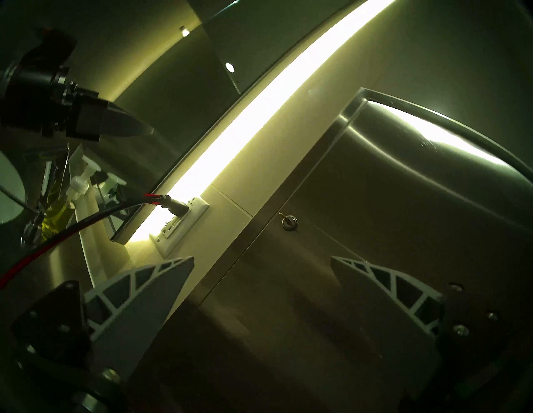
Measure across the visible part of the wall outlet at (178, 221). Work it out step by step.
Real size ≈ 11.9 cm
Edges: (156, 247), (200, 197)
Size in the image = √((200 − 156)² + (247 − 197)²) = 67 px
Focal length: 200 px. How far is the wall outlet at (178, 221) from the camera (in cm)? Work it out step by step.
Depth = focal length × real size / size in the image = 200 × 11.9 / 67 = 35.5 cm
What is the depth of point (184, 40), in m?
0.814
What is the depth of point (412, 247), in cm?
21.4
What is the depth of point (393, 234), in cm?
22.8
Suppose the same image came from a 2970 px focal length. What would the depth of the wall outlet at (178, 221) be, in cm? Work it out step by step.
Depth = focal length × real size / size in the image = 2970 × 11.9 / 67 = 527.5 cm
